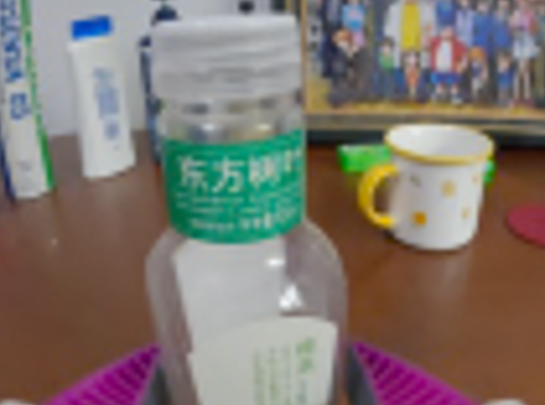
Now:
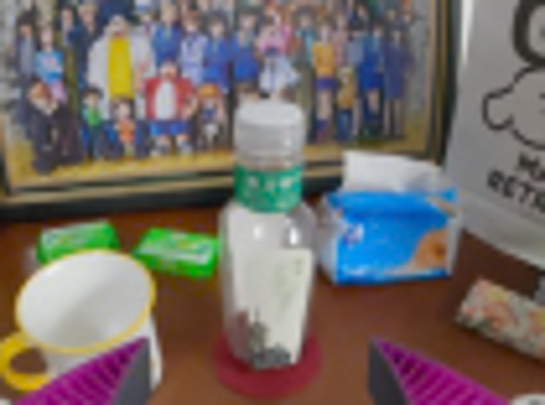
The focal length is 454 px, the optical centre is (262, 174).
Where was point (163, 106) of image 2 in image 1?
[442, 60]
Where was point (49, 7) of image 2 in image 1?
out of view
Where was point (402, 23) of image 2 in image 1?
out of view
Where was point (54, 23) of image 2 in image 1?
out of view
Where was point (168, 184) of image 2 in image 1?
hidden
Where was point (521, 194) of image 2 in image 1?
out of view
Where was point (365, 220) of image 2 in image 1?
out of view
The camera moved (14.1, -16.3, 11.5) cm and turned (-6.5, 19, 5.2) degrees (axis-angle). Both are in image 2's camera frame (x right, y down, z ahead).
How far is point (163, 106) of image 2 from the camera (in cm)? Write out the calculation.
Same point in image 1: (442, 60)
Lens distortion: too large to triangulate
Depth by eye ≈ 49.2 cm
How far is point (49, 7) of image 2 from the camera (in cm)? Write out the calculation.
Same point in image 1: out of view, so can't triangulate
Depth by eye ≈ 43.2 cm
